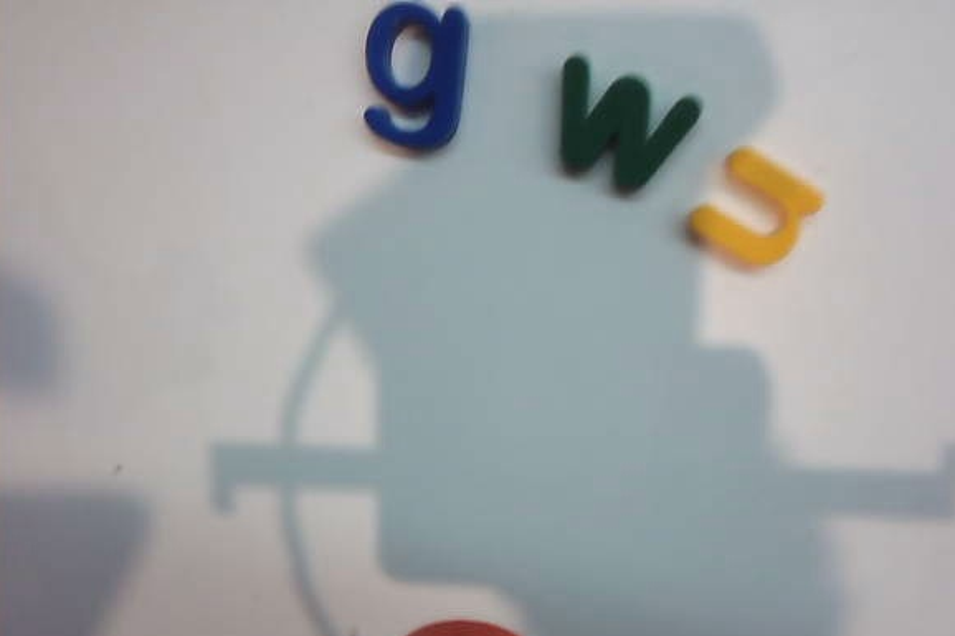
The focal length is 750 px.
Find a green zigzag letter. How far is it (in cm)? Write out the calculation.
Location: (618, 123)
Edge pixels: (562, 108), (672, 149)
Apparent size = sqrt((672 - 562)**2 + (149 - 108)**2) = 117 px
True size ~ 2.7 cm
Depth = focal length * true size / apparent size = 750 * 2.7 / 117 = 17.3 cm
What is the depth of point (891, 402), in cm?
18.0
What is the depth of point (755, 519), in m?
0.188
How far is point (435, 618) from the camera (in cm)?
20.2
